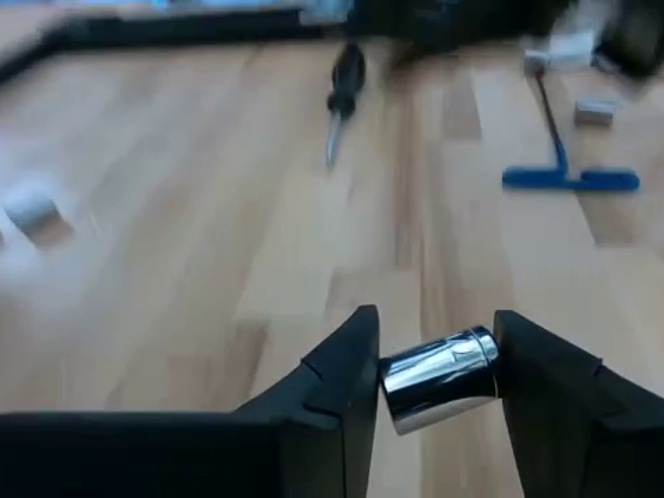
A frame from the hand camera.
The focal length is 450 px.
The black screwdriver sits 34.4cm from the camera.
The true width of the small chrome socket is 1.5cm.
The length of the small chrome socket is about 2.4cm.
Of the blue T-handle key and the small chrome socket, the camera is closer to the small chrome socket.
